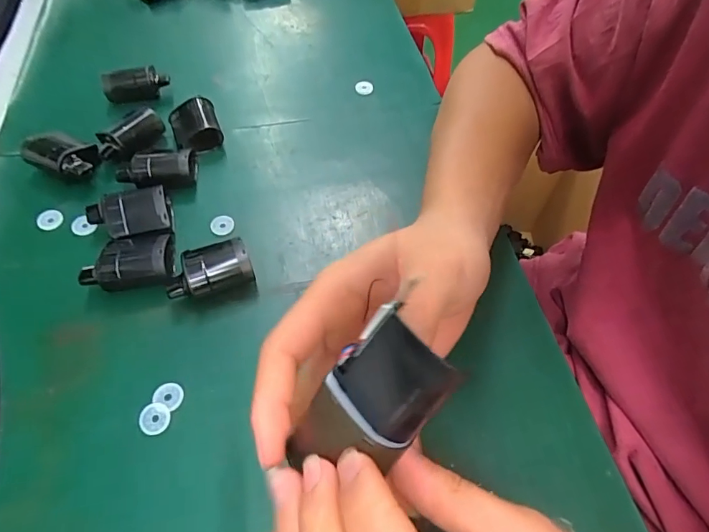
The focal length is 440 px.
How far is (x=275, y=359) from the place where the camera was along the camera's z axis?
18.5 centimetres

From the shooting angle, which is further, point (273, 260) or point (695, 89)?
point (273, 260)

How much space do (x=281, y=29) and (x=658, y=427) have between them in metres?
0.507

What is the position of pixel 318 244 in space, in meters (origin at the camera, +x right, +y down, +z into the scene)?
(-0.026, -0.016, 0.332)

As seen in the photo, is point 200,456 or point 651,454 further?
point 651,454

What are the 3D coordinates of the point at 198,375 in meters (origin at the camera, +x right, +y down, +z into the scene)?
(-0.095, 0.066, 0.274)

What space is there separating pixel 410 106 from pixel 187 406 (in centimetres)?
31.8

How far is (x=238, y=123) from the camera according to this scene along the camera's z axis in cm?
40.3

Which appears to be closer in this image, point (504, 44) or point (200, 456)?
point (200, 456)

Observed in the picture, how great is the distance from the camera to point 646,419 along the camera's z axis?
297mm

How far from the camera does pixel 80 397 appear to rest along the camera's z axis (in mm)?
263

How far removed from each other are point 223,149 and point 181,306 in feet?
0.499

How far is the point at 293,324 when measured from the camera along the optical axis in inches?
7.57

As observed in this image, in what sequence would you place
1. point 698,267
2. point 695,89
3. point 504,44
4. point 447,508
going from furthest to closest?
point 504,44, point 698,267, point 695,89, point 447,508

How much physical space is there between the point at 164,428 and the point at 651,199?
32.7cm

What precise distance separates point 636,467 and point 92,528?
1.096ft

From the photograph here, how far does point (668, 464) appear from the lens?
0.942 feet

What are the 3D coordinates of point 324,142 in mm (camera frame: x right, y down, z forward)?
(-27, -109, 391)

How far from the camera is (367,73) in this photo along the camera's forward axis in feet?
1.450

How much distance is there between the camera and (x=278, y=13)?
508 mm

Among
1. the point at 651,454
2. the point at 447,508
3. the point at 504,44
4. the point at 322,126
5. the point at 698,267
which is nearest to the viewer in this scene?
the point at 447,508

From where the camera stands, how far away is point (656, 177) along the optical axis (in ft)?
0.876

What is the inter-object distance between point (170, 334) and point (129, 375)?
32mm
